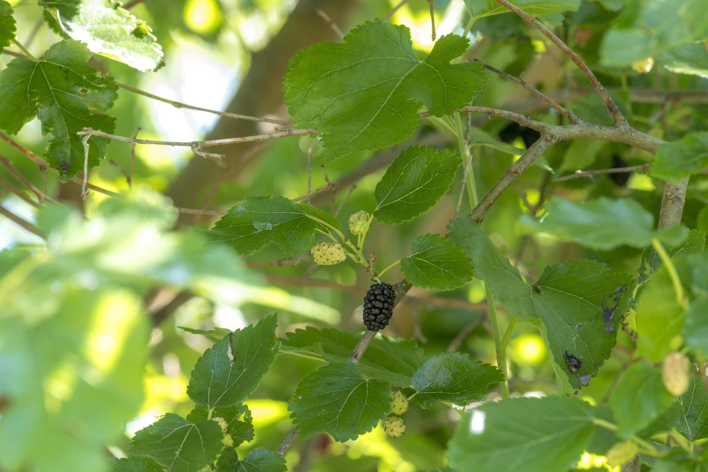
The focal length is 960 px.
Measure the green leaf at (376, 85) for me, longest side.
95 mm
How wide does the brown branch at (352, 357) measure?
5 mm
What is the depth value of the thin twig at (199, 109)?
505 mm
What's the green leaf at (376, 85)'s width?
60 mm
